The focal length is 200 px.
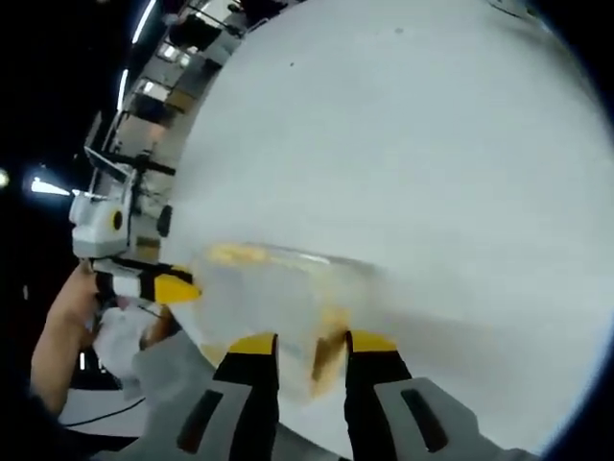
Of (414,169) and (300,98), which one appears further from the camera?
(300,98)

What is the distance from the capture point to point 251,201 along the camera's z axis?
277 mm

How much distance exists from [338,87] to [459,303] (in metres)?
0.285

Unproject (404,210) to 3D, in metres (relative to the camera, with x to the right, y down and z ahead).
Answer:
(0.082, -0.022, 0.162)

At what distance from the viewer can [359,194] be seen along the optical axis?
188 millimetres

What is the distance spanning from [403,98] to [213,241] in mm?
351

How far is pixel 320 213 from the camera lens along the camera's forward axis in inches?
8.23

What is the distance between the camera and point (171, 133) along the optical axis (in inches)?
151.99

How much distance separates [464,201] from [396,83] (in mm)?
160

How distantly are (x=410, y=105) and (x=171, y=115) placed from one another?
5866 millimetres

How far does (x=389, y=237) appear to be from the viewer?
0.167 m

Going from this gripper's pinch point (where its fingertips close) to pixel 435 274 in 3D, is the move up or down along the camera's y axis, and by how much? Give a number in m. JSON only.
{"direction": "up", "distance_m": 0.025}

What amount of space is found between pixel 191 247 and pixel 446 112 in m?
0.481

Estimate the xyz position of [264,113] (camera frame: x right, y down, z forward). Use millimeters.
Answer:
(-80, -215, 303)

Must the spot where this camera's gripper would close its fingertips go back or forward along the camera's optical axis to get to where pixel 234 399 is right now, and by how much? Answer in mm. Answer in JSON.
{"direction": "back", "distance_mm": 75}

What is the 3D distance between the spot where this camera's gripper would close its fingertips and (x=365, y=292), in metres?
0.059

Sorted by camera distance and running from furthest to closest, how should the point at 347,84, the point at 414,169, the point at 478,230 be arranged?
the point at 347,84, the point at 414,169, the point at 478,230

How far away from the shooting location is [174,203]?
0.516 meters

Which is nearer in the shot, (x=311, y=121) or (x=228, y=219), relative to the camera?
(x=311, y=121)

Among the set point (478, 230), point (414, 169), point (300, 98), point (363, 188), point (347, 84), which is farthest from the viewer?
point (300, 98)

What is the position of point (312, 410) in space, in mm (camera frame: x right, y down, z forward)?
(3, 210, 179)

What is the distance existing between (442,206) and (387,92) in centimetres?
14.9

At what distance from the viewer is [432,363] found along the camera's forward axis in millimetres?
127

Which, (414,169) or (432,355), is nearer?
(432,355)

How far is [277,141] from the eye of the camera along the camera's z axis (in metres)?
0.267

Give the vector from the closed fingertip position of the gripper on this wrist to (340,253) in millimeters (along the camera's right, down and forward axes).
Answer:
(17, -40, 63)

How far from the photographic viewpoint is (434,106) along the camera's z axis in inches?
5.86
